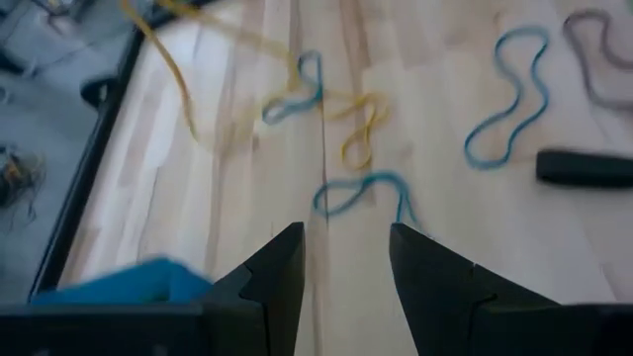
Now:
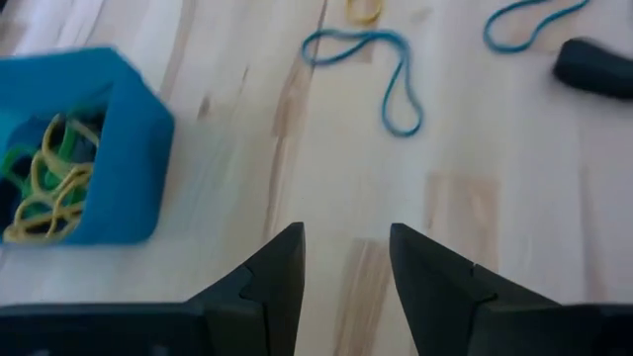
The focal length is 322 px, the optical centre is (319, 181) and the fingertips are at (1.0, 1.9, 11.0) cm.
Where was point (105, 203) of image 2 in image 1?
out of view
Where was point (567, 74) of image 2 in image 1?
[549, 176]
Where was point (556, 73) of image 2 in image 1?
[539, 176]
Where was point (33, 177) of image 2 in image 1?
out of view
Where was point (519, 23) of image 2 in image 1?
[493, 138]
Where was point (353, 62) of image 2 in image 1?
[360, 207]
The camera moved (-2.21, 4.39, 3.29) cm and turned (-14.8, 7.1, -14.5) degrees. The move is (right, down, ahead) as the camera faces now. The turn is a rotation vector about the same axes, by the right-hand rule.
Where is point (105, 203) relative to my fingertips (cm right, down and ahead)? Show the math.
In image 1: out of view, so can't triangulate
Depth by eye ≈ 18.4 cm
Right of the camera ≈ -12.4 cm
Down from the camera ≈ 1.3 cm
Offset = (right, down, depth) − fingertips = (-12.4, 1.3, 18.4) − (1.0, 1.9, 11.0) = (-13.4, -0.6, 7.4) cm
Between the fingers? no
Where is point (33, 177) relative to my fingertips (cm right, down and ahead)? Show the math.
In image 1: out of view, so can't triangulate
Depth by eye ≈ 24.0 cm
Right of the camera ≈ -21.7 cm
Down from the camera ≈ -0.3 cm
Offset = (right, down, depth) − fingertips = (-21.7, -0.3, 24.0) − (1.0, 1.9, 11.0) = (-22.7, -2.2, 13.0) cm
Between the fingers? no
